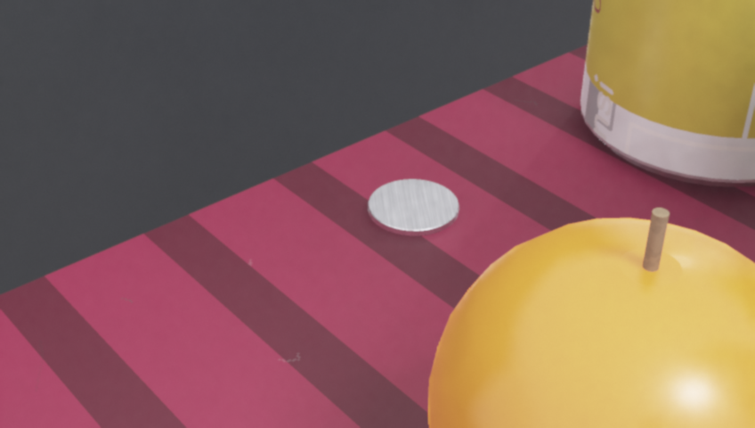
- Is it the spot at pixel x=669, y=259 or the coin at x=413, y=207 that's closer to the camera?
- The spot at pixel x=669, y=259
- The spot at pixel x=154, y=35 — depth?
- About 55.0 centimetres
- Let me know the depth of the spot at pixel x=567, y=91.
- About 33.8 centimetres
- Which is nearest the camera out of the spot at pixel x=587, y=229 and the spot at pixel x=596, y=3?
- The spot at pixel x=587, y=229
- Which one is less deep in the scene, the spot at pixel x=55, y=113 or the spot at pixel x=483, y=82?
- The spot at pixel x=55, y=113
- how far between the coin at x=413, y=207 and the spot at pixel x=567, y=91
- About 8.6 centimetres
